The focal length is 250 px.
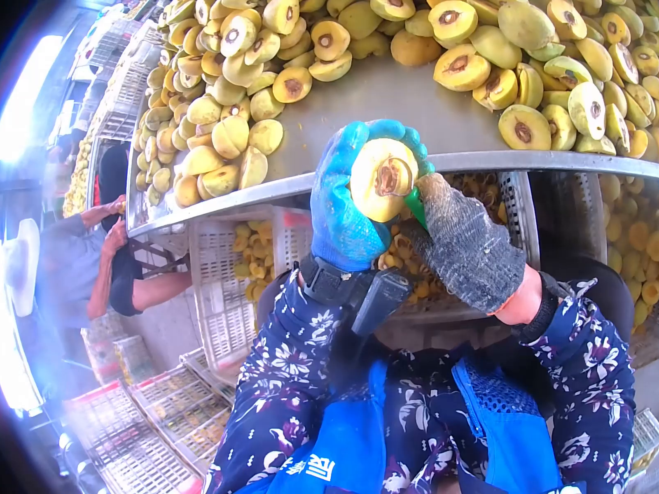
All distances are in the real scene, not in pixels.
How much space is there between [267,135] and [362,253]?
26.4 cm

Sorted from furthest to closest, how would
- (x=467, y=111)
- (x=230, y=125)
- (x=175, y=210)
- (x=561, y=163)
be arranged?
(x=175, y=210) → (x=230, y=125) → (x=467, y=111) → (x=561, y=163)

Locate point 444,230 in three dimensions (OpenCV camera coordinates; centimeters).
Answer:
(8.7, -1.3, 17.8)

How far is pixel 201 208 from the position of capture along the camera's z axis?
1.668 feet

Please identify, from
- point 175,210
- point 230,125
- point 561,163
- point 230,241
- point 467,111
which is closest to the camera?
point 561,163

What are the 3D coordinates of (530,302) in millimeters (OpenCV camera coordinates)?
(159, 44, 152)

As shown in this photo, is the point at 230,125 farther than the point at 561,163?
Yes

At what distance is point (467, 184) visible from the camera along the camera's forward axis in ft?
1.698

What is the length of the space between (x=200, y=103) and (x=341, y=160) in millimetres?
367

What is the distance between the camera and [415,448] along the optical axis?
152 mm

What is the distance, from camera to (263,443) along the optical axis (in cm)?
16.3

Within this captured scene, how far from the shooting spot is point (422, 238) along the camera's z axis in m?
0.214

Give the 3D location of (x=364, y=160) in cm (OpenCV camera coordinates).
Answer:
(2.6, -6.7, 18.7)

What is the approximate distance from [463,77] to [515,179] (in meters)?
0.242

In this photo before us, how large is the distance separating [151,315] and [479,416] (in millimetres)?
2308

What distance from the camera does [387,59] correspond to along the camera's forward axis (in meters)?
0.299

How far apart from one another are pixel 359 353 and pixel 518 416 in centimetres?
17.5

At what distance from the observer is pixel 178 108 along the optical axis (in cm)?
44.6

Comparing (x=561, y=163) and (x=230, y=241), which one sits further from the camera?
(x=230, y=241)

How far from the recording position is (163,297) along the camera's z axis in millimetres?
702

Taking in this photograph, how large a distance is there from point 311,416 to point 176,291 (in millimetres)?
731

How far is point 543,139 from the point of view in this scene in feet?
0.592
